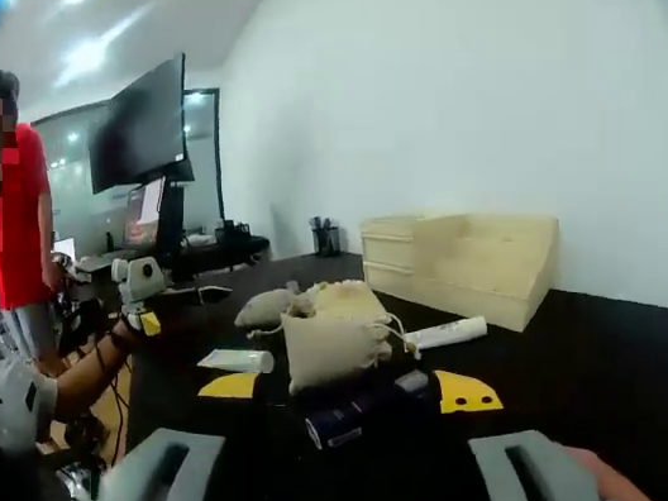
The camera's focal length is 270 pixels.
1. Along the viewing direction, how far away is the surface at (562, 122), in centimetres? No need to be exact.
32 centimetres.
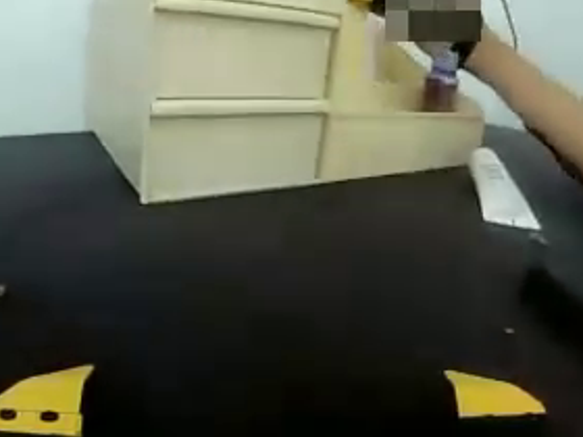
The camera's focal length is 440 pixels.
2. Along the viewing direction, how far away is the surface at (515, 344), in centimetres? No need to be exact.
16 centimetres.
